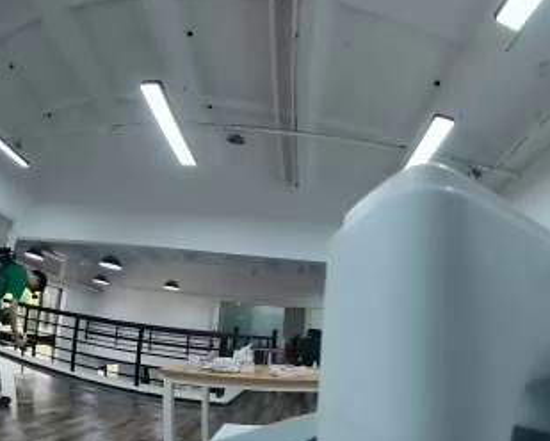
<question>Tell me the distance from the viewpoint to the point at (298, 228).
A) 8.3 meters
B) 3.8 meters
C) 1.8 meters</question>
<answer>B) 3.8 meters</answer>
<question>Looking at this photo, is the point at (203, 144) or the point at (166, 301) farther from where the picture was taken?
A) the point at (203, 144)
B) the point at (166, 301)</question>
<answer>B) the point at (166, 301)</answer>
<question>For the point at (216, 216) and the point at (294, 111), which is farther from the camera?
A) the point at (294, 111)
B) the point at (216, 216)</question>
<answer>B) the point at (216, 216)</answer>
<question>How far away does the point at (328, 111) sit from the point where this was shot?
A) 1.7 meters
B) 2.8 meters</question>
<answer>B) 2.8 meters</answer>
<question>From the viewpoint of this shot, is the point at (326, 43) under 4 meters away?
A) No
B) Yes</question>
<answer>B) Yes</answer>
<question>Estimate, in the real 3D scene, the distance from the point at (326, 43) to the point at (298, 228).
A) 1.6 meters
B) 2.3 meters</question>
<answer>B) 2.3 meters</answer>
